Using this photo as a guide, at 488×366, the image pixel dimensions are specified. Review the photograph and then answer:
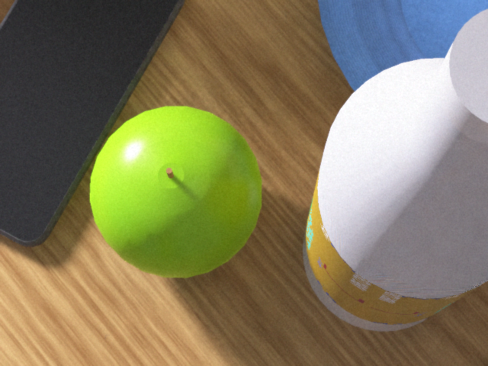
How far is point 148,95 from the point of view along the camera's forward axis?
0.586 m

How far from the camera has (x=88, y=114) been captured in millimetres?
576

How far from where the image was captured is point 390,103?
0.357 m

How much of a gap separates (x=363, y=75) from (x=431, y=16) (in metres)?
0.051

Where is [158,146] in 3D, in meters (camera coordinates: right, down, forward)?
(-0.036, -0.015, 0.509)

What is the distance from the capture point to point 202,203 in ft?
1.656

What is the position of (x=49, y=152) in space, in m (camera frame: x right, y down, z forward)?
(-0.093, -0.015, 0.572)

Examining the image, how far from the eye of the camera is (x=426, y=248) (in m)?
0.362

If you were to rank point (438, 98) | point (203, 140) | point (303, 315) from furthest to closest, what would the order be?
point (303, 315)
point (203, 140)
point (438, 98)

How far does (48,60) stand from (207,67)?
0.078m

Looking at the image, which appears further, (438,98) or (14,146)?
(14,146)

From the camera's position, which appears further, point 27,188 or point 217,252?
point 27,188

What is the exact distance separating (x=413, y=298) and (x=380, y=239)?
55mm

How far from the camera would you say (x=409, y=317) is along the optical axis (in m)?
0.489

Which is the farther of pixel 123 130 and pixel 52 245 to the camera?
pixel 52 245

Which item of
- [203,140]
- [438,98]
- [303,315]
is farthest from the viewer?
[303,315]

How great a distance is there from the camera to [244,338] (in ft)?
1.843

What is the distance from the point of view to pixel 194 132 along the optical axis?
0.514 meters

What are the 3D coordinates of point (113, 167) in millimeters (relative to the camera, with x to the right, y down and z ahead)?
(-56, -7, 513)

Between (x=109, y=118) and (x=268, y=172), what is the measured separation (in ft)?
0.266

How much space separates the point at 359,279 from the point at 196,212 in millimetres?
103

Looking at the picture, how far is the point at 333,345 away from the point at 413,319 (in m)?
0.065

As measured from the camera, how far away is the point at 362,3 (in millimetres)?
581
